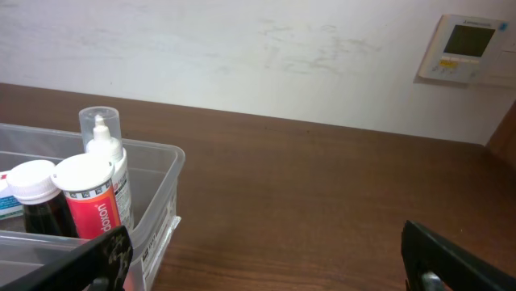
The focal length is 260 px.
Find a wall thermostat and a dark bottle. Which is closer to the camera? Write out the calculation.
Wall thermostat: pixel (464, 48), depth ≈ 51.9 cm
Dark bottle: pixel (47, 214), depth ≈ 19.1 cm
Compare the depths: 19.1 < 51.9
Answer: dark bottle
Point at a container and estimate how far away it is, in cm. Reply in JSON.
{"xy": [29, 144], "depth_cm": 27.7}
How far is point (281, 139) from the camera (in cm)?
53.5
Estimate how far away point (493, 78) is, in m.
0.549
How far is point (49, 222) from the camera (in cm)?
19.3
